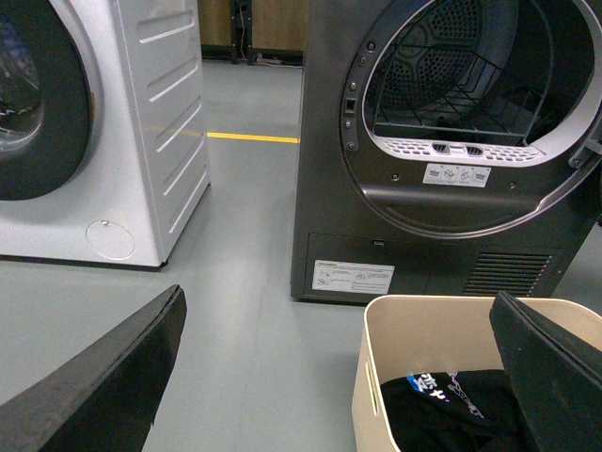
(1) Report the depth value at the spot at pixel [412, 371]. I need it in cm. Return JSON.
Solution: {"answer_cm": 66.3}
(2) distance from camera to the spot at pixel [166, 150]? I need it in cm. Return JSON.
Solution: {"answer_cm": 89.4}
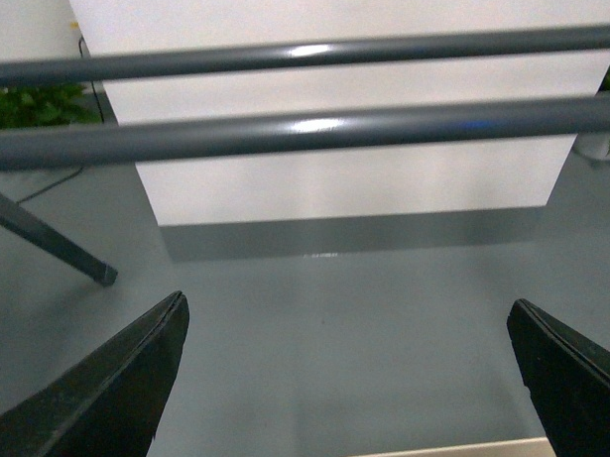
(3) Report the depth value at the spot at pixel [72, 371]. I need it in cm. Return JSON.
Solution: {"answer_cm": 7.0}
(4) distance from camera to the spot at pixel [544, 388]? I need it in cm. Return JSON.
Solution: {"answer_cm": 8.5}
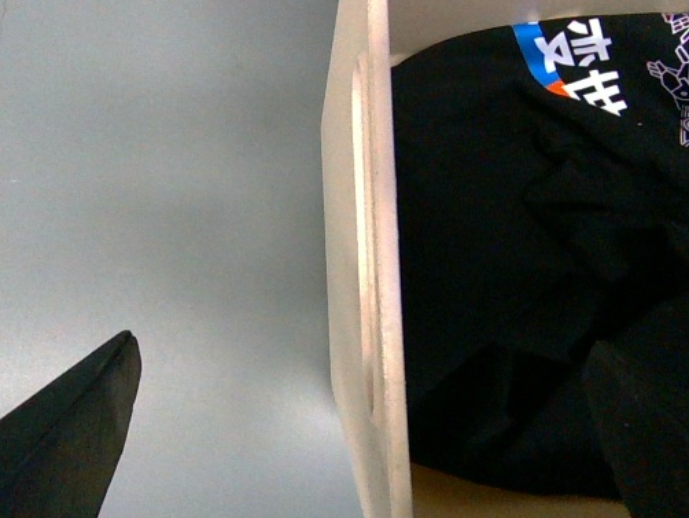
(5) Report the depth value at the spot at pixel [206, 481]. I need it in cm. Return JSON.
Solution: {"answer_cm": 29.2}
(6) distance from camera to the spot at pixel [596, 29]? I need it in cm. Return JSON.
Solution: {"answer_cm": 29.2}
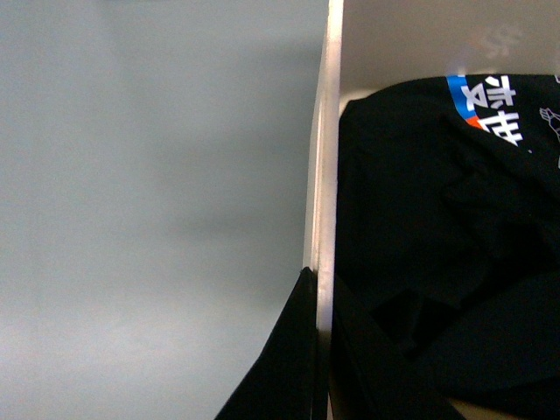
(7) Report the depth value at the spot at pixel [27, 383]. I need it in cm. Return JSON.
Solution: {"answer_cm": 32.4}
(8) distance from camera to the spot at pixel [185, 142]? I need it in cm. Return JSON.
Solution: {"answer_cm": 36.1}
